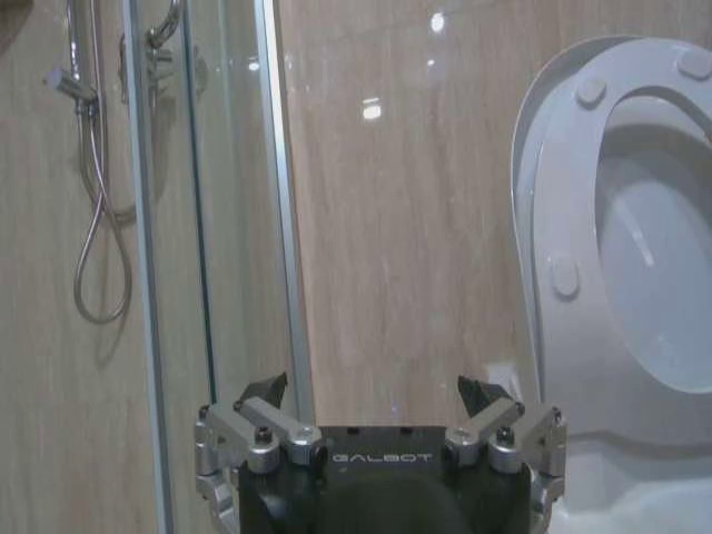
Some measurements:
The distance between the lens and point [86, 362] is 93 centimeters.
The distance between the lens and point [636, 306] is 53 centimeters.
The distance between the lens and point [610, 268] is 54 centimeters.
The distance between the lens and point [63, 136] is 99 centimeters.
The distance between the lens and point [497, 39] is 79 centimeters.
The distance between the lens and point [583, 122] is 49 centimeters.
